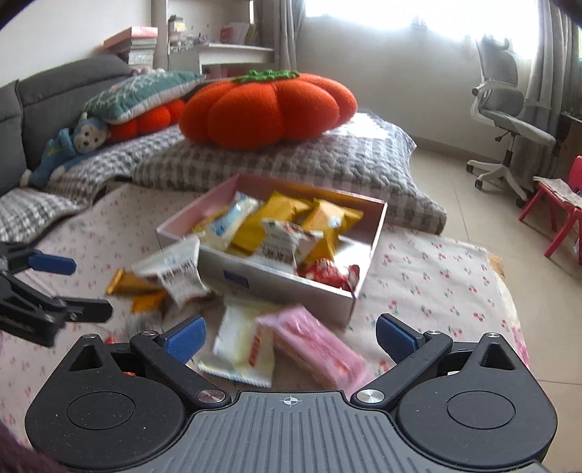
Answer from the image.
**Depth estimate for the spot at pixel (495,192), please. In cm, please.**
It's about 135.2 cm away.

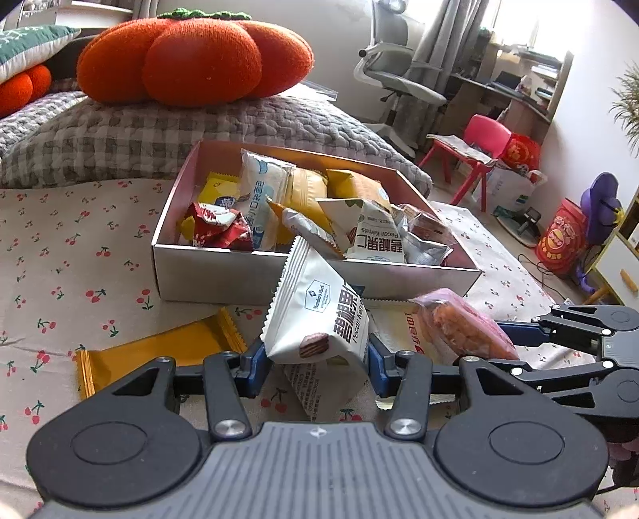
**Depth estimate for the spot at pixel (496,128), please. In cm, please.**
It's about 125.8 cm away.

